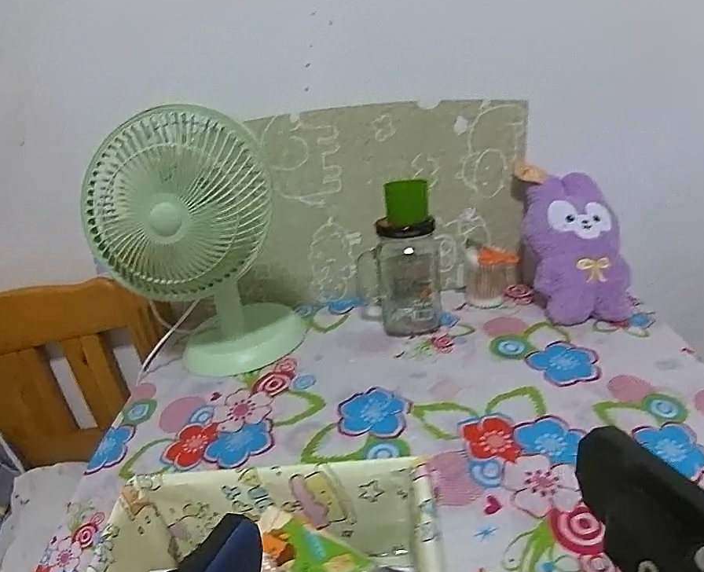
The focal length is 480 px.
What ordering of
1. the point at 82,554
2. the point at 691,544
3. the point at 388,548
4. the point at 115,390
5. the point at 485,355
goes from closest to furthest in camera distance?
the point at 691,544 < the point at 388,548 < the point at 82,554 < the point at 485,355 < the point at 115,390

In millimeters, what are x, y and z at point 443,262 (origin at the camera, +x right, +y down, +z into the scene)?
(133, -36, 706)

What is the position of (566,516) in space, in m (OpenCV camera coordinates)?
(0.153, 0.166, 0.298)

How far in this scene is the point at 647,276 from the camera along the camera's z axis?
69.1 cm

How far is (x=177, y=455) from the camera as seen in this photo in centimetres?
44.2

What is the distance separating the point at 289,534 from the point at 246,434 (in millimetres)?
243

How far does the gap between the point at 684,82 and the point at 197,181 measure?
2.255 feet

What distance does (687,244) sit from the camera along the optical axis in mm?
666

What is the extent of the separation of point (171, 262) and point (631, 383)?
49.3 cm

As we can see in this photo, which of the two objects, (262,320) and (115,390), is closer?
(262,320)

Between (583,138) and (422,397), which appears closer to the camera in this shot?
(422,397)

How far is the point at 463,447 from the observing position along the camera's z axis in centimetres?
38.9

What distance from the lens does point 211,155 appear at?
0.447m

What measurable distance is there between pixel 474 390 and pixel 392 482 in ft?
0.764

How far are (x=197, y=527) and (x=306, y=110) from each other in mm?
533

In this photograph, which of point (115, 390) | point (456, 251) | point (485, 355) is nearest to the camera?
point (485, 355)

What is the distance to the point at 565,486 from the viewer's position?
0.325 metres

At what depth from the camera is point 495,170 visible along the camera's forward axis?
0.653m

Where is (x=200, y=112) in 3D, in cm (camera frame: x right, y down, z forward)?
(-15.3, -17.2, 43.9)

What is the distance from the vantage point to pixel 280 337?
595 mm

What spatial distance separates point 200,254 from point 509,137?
435 millimetres

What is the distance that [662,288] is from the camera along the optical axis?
2.290ft

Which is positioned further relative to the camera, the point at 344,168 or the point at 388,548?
the point at 344,168
